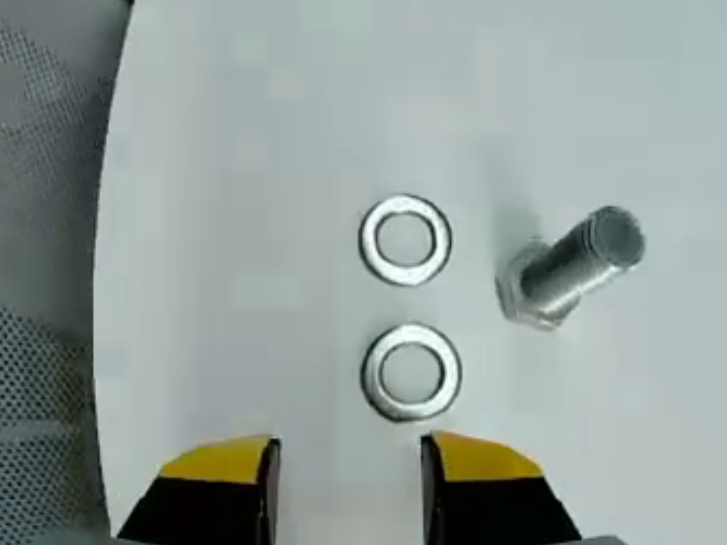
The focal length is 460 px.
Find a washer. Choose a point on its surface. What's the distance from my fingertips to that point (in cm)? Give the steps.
Where the fingertips would meet: pixel (368, 423), depth: about 12.8 cm
Washer: pixel (396, 272), depth: about 17.3 cm
Forward = object depth - fingertip depth = 17.3 - 12.8 = 4.5 cm
Right of the fingertips: about 1.4 cm
Down from the fingertips: about -4.2 cm
Total distance = sqrt(forward^2 + right^2 + down^2) = sqrt(4.5^2 + 1.4^2 + (-4.2)^2) = 6.3 cm
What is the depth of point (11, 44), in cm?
17.9
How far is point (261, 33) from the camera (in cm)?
22.0
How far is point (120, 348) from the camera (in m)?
0.172
